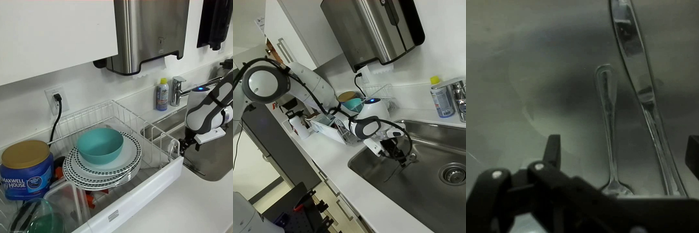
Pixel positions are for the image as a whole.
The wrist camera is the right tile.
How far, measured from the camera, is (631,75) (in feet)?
0.632

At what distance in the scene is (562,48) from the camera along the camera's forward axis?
182 millimetres

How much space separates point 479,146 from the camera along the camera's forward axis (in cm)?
20.2

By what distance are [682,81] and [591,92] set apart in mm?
75

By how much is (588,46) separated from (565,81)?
32mm

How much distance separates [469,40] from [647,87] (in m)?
0.142

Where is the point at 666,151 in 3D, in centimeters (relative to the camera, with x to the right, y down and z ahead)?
(7.5, 3.1, 21.6)

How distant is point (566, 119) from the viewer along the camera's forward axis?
201 mm

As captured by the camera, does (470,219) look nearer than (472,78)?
Yes

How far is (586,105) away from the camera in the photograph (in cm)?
19.9

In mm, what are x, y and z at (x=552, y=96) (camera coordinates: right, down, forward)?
(-24, -17, 194)

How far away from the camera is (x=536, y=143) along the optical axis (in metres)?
0.206

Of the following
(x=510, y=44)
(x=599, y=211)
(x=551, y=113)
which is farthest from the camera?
(x=551, y=113)

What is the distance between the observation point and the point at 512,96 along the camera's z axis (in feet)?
0.627

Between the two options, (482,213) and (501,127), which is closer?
(482,213)

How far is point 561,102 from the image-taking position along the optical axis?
19.6 centimetres
